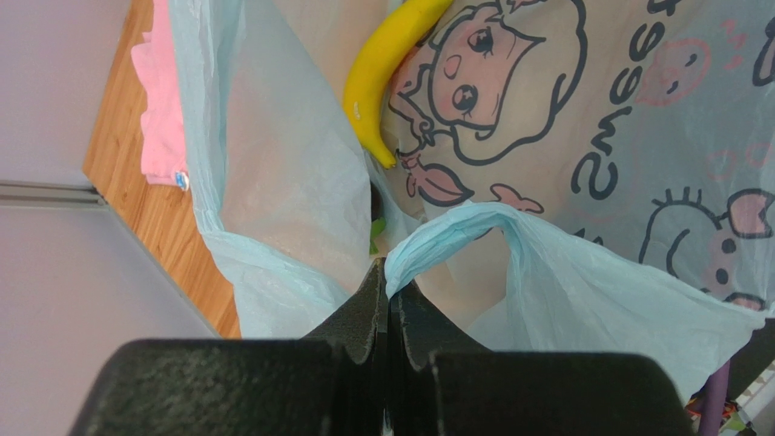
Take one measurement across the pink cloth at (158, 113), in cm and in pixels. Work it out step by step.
Actual span ≈ 20.8 cm
Opposite edges: (151, 28), (165, 184)
Span in the image = √((165 - 151)² + (184 - 28)²) = 157 px
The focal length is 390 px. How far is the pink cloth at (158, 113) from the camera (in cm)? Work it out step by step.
Depth = focal length × actual span / span in the image = 390 × 20.8 / 157 = 51.7 cm
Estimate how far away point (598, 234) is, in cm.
29.6
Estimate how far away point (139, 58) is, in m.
0.539
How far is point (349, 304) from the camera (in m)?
0.102
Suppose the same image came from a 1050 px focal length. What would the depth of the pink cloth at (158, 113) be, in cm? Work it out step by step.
Depth = focal length × actual span / span in the image = 1050 × 20.8 / 157 = 139.1 cm
